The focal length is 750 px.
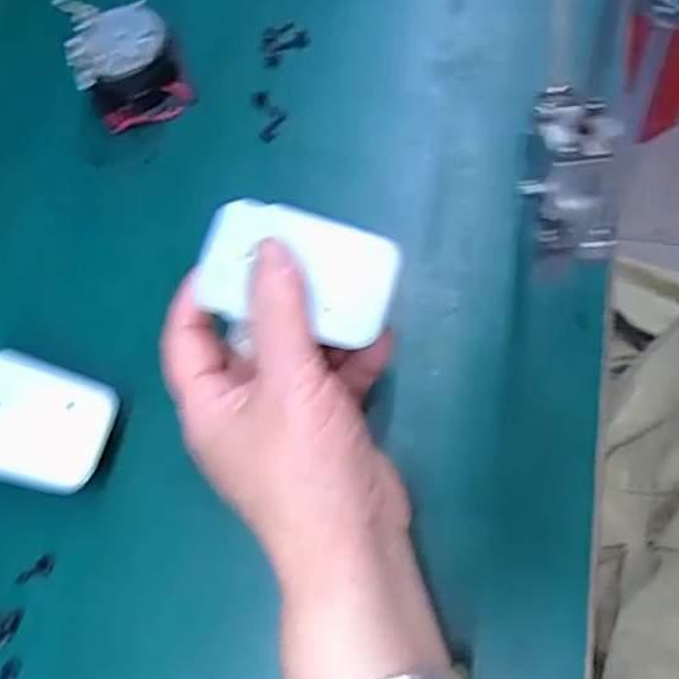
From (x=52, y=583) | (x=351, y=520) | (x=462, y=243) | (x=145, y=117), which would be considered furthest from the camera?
(x=145, y=117)

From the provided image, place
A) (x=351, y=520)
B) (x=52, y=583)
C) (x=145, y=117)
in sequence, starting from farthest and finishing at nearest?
1. (x=145, y=117)
2. (x=52, y=583)
3. (x=351, y=520)

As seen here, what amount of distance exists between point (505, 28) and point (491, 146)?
0.235ft

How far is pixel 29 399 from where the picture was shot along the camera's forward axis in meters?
0.304

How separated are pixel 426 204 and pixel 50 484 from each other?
207mm

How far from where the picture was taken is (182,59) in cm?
39.0

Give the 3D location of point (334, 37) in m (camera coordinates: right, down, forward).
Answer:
(-0.003, -0.160, 0.396)

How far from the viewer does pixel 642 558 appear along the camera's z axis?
28.8cm

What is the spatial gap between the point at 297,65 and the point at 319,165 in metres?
0.062

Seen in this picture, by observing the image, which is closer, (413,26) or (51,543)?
(51,543)

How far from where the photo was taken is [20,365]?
0.307 metres

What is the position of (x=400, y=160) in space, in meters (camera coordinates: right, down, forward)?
(0.030, -0.088, 0.368)

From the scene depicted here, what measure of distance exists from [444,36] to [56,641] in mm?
339

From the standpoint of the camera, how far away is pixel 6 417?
0.300m

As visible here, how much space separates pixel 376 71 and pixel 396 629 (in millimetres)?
274

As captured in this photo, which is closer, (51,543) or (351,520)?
(351,520)

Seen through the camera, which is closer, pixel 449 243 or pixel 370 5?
pixel 449 243

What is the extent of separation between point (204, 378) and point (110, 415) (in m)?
0.062

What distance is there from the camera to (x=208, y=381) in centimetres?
27.2

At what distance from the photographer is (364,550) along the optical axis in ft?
0.784

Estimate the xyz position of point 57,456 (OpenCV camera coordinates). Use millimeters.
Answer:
(-114, 47, 300)

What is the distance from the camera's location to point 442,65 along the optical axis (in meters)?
0.385

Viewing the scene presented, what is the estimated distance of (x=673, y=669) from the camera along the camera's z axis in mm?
225
